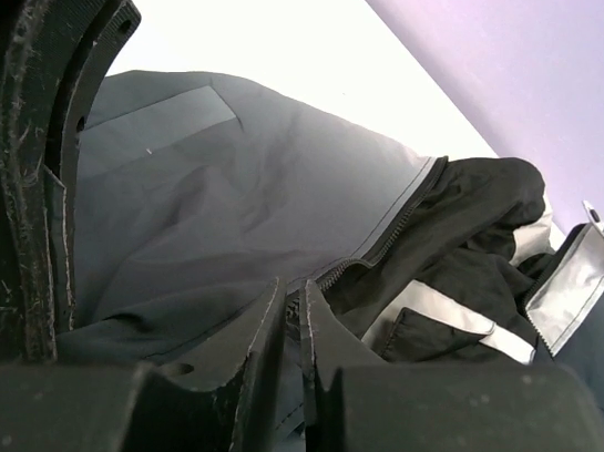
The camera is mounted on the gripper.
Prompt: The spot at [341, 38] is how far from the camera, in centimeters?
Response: Approx. 53.8 cm.

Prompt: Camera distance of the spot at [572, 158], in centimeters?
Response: Approx. 54.4 cm.

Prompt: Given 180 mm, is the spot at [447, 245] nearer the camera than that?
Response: No.

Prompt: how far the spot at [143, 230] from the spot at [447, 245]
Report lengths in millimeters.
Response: Approx. 211 mm.

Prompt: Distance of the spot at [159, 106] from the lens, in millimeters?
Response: Approx. 314 mm.

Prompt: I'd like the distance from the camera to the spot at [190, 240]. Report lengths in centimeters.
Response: Approx. 26.6 cm.

